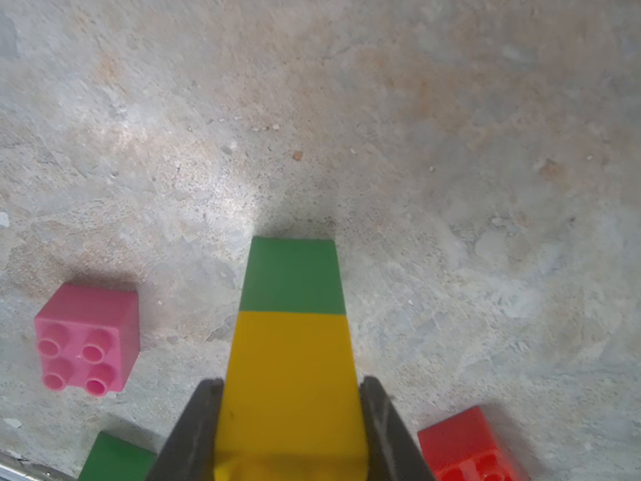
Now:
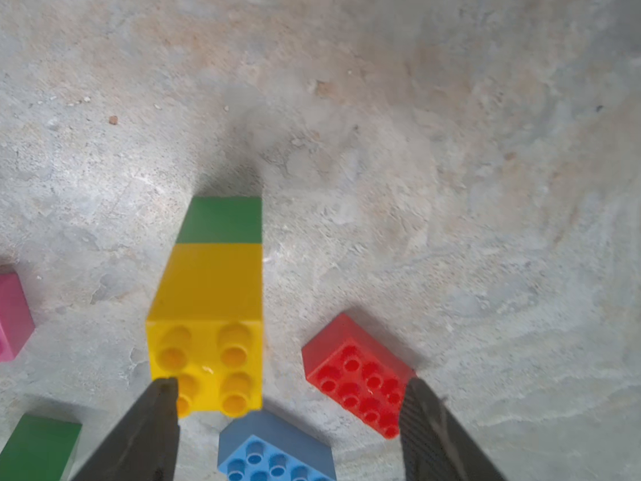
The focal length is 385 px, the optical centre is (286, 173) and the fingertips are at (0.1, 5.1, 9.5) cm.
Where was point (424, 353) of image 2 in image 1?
[549, 465]
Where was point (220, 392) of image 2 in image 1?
out of view
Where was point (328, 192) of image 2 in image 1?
[511, 282]
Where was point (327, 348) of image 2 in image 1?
[460, 450]
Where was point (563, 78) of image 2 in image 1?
out of view
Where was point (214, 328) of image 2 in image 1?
out of view
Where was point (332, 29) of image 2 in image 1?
[588, 106]
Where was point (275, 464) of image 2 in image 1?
out of view
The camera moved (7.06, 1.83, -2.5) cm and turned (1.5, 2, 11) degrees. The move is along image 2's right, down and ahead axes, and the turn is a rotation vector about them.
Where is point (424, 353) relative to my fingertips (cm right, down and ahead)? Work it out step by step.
Same point in image 1: (549, 465)
Lens distortion: small
Corrected for the turn = (549, 465) rotated by (-1.5, -2, -11) degrees = (585, 419)
Parallax in x = 585 - 424 = 161 px
Pixels from centre = 585 - 286 = 299 px
Depth = (focal length * move right - pixels from centre * move ahead) / parallax = (385 * 7.06 - 299 * (-2.5)) / 161 = (2718.1 - (-747.5)) / 161 = 3465.6 / 161 = 21.5 cm
Right of the camera ≈ 7.7 cm
Down from the camera ≈ 9.4 cm
From the fingertips = (right, down, depth) - fingertips = (7.7, 9.4, 21.5) - (0.1, 5.1, 9.5) = (7.6, 4.3, 12.0) cm
If I closed now, would that point be between the fingertips? no
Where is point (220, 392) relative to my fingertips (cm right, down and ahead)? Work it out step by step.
Same point in image 1: out of view, so can't triangulate
Depth by eye ≈ 11.0 cm
Right of the camera ≈ -1.9 cm
Down from the camera ≈ 5.8 cm
From the fingertips = (right, down, depth) - fingertips = (-1.9, 5.8, 11.0) - (0.1, 5.1, 9.5) = (-2.0, 0.7, 1.5) cm
If I closed now, would that point be between the fingertips? maybe
